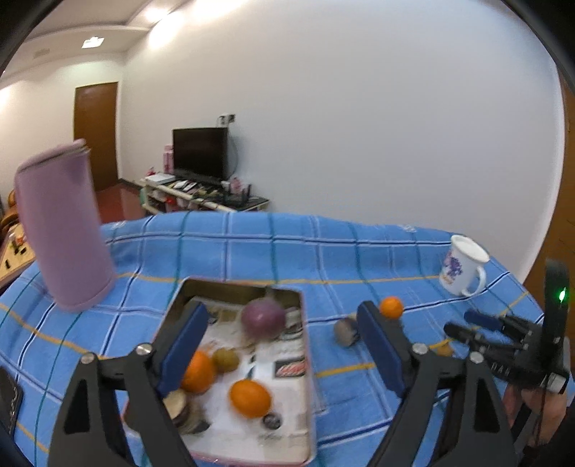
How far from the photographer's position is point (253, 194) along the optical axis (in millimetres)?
1722

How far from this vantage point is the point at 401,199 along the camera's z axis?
1.157 metres

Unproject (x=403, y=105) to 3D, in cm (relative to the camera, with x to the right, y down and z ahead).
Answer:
(69.7, -80.2, 91.8)

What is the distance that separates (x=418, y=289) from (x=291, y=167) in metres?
1.295

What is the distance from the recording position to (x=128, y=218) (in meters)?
2.123

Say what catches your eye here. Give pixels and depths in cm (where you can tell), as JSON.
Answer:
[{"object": "blue checked cloth", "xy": [252, 248], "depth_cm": 36.1}, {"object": "metal tray", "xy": [306, 363]}, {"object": "pink kettle", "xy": [61, 230]}, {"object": "small greenish-brown fruit", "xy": [225, 359], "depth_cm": 19.0}, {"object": "purple round fruit", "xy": [263, 317], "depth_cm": 21.9}]

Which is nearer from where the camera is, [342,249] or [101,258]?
[101,258]

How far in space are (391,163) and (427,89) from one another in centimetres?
54.3

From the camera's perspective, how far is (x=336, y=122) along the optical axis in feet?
3.882

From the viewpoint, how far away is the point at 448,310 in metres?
0.292

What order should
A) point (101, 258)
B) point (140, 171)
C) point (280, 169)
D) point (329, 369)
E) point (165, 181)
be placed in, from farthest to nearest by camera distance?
point (140, 171)
point (165, 181)
point (280, 169)
point (101, 258)
point (329, 369)

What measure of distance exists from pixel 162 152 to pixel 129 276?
255.8 cm

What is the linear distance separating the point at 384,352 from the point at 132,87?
4.109 meters

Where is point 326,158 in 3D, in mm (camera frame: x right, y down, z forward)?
(287, -562, 1316)

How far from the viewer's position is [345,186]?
132.3cm

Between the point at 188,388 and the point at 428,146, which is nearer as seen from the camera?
the point at 188,388

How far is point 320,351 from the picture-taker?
0.767 feet

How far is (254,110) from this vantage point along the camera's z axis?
1.429m
